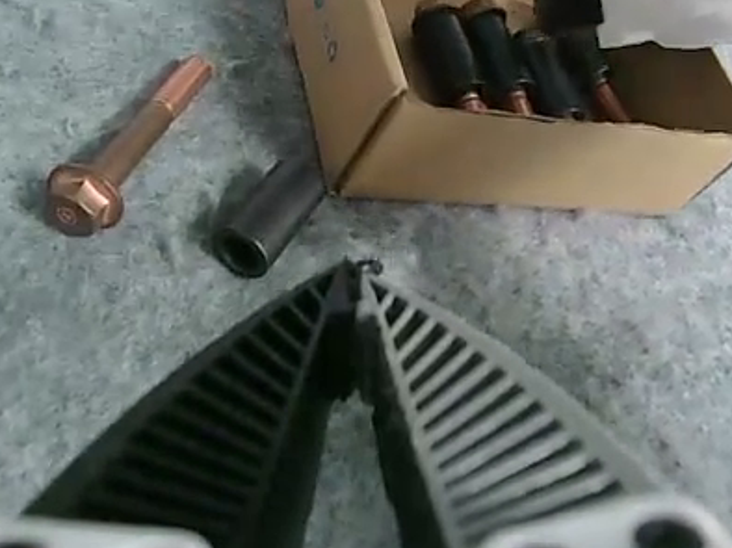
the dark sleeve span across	0.7 inches
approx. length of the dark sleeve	1.6 inches
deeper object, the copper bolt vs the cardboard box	the cardboard box
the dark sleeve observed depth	9.1 inches
